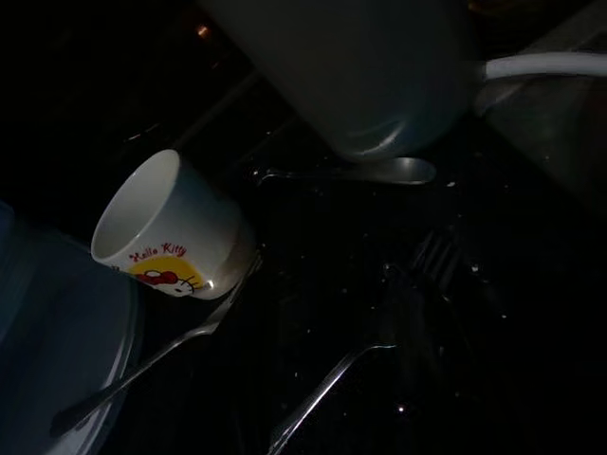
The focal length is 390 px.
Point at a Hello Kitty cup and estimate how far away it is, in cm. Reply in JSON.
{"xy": [170, 227], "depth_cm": 22.5}
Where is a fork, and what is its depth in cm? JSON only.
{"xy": [332, 384], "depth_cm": 17.1}
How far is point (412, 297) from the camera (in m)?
0.088
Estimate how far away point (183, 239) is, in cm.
23.2
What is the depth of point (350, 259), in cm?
20.8
